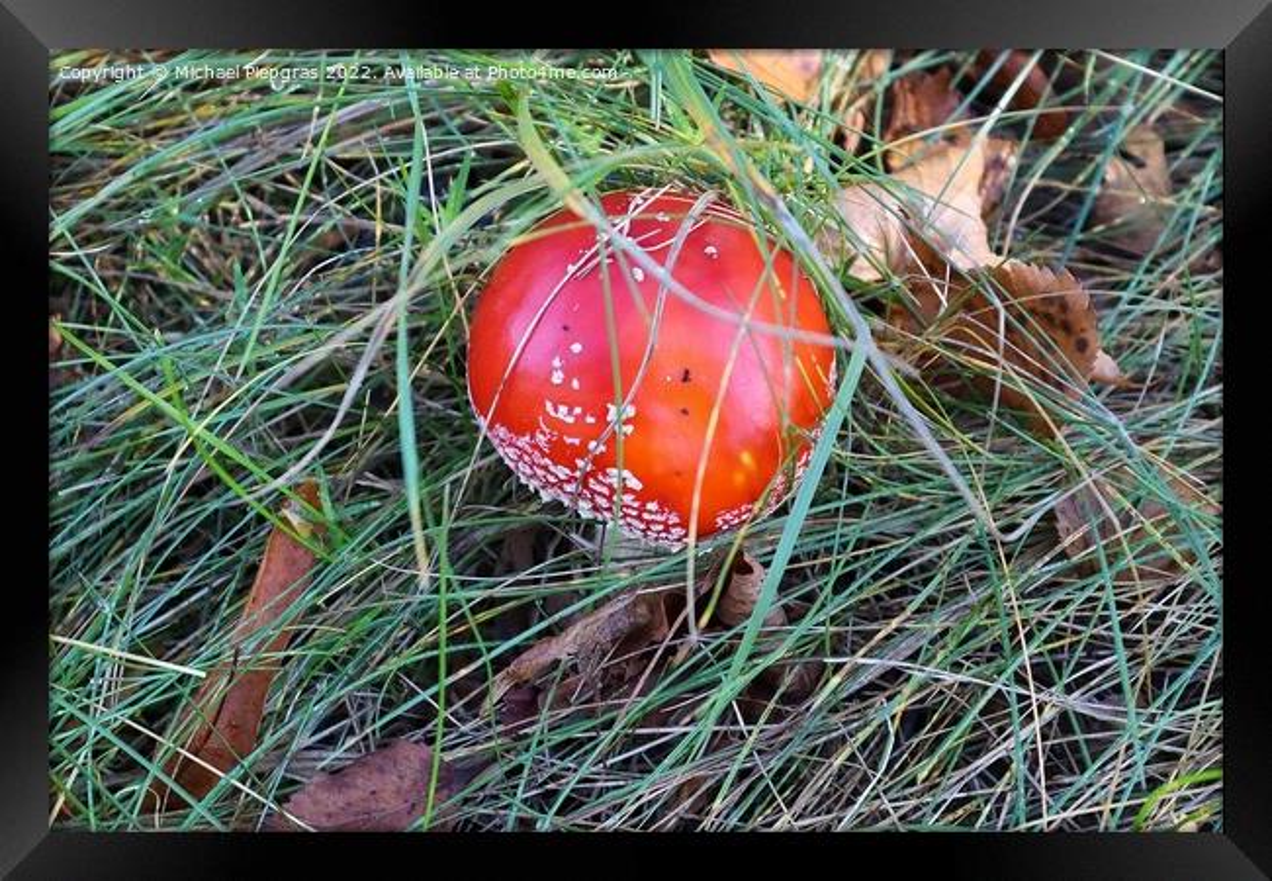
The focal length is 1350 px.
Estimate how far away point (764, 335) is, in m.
0.307
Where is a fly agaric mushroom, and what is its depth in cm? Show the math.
Pixel: (664, 359)
Edge pixels: (476, 308), (820, 421)
Span in the image = sqrt((820 - 476)^2 + (421 - 308)^2) = 362 px
Actual span: about 8.3 cm
Distance from the camera = focal length * actual span / span in the image = 1350 * 8.3 / 362 = 31.0 cm
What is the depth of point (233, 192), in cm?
38.8
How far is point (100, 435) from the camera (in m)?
0.369
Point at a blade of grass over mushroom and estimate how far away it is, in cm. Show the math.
Pixel: (793, 529)
Edge pixels: (707, 729), (863, 349)
Span in the image = sqrt((863 - 707)^2 + (729 - 349)^2) = 411 px
Actual span: about 9.8 cm
Distance from the camera = focal length * actual span / span in the image = 1350 * 9.8 / 411 = 32.2 cm
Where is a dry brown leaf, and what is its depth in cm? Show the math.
Pixel: (245, 670)
Edge pixels: (175, 807), (316, 486)
Span in the image = sqrt((316 - 175)^2 + (807 - 486)^2) = 351 px
Actual span: about 9.4 cm
Distance from the camera = focal length * actual span / span in the image = 1350 * 9.4 / 351 = 36.2 cm
